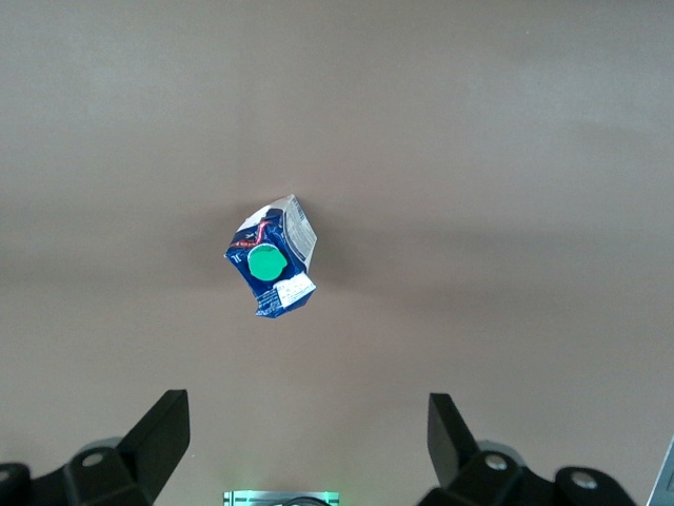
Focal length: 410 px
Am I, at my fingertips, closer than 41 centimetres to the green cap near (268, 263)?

yes

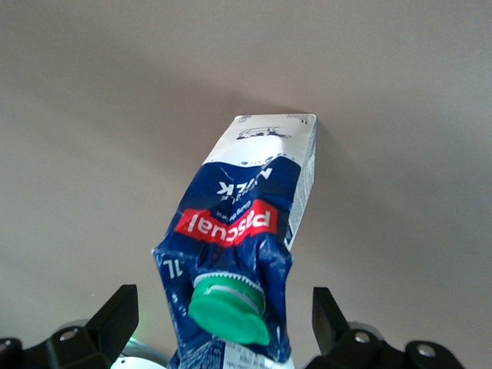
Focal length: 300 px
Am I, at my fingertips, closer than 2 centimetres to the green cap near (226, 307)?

no

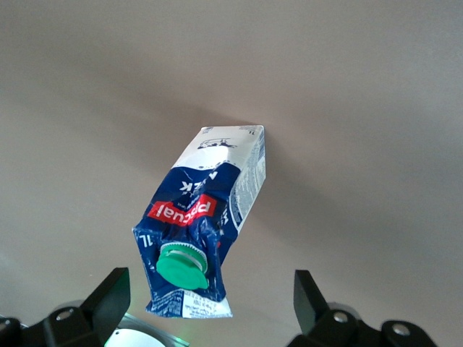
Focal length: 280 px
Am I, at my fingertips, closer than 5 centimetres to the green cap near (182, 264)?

yes

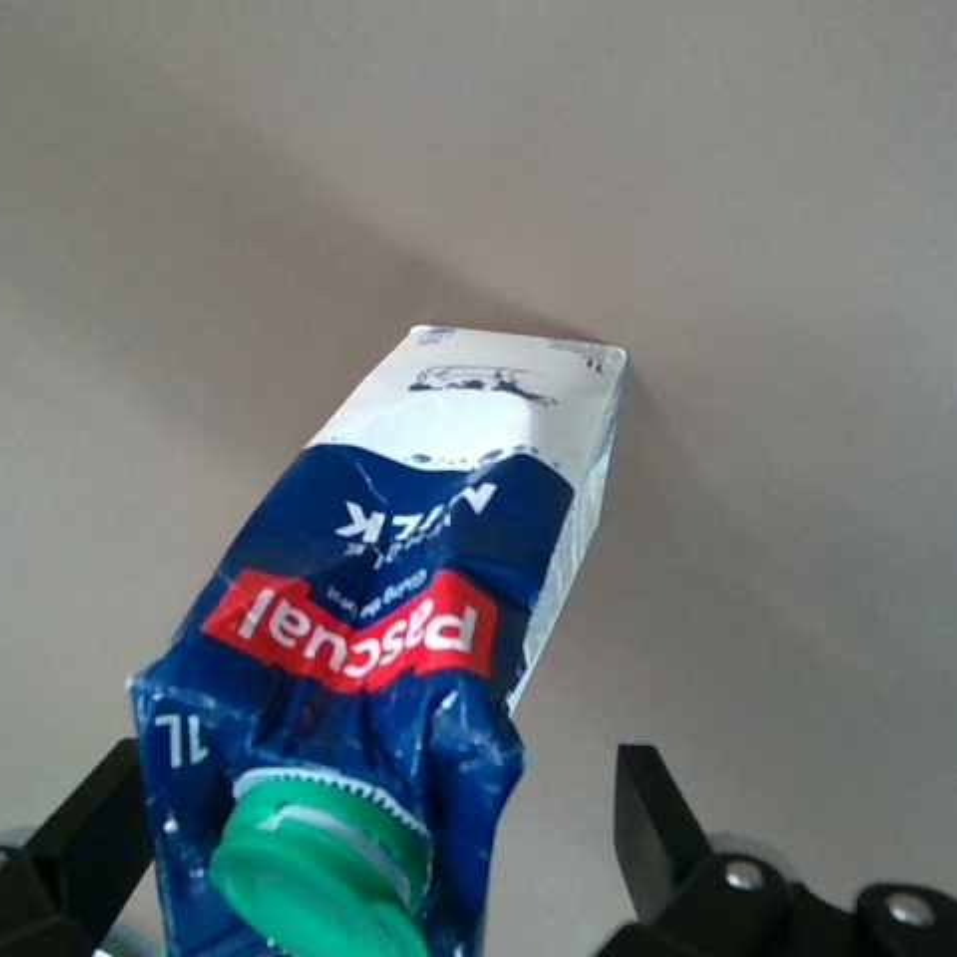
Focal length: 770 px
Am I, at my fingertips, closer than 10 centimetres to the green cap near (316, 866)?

yes

